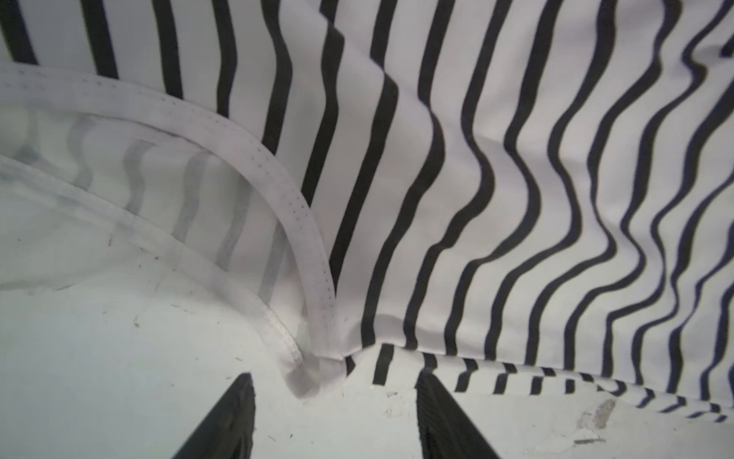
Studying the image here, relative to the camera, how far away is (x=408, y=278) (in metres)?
0.12

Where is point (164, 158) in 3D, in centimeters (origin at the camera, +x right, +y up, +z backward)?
(-6.9, 2.3, -9.5)

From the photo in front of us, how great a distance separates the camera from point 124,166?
93mm

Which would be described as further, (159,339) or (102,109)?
(159,339)

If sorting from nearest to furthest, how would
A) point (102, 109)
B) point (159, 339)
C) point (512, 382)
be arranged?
point (102, 109) < point (159, 339) < point (512, 382)

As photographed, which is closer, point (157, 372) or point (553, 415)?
point (157, 372)

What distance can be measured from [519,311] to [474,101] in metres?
0.09

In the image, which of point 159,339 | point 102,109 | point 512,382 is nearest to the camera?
point 102,109

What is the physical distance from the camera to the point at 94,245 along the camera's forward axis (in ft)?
0.32

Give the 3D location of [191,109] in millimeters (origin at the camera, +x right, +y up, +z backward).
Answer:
(-58, 37, -92)

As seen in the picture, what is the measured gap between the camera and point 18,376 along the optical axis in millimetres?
107

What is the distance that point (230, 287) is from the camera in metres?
0.11

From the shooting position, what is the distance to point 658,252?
139 millimetres

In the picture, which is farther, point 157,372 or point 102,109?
point 157,372

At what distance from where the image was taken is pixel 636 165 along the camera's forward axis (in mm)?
126

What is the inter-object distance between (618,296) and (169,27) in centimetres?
19.9

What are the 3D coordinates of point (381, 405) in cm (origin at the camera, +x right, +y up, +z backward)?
(0.6, -7.5, -14.0)

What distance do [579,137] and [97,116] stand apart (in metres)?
0.17

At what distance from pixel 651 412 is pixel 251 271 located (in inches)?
8.20

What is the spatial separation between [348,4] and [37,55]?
0.317ft

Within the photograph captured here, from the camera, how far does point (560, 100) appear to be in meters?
0.11

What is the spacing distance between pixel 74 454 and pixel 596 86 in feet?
0.82

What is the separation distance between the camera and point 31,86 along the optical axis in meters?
0.08
